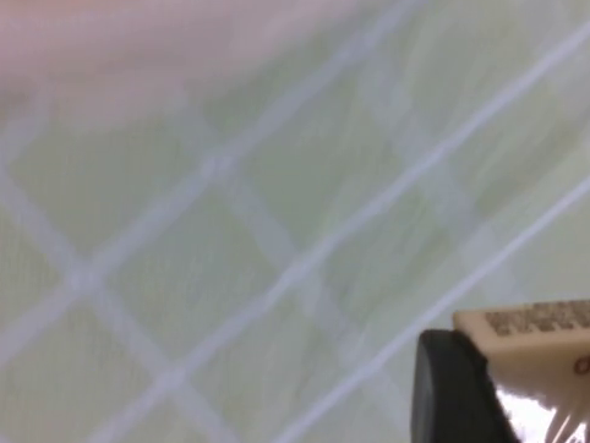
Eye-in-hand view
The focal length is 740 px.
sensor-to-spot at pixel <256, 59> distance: 210 millimeters
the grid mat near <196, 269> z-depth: 223 millimeters
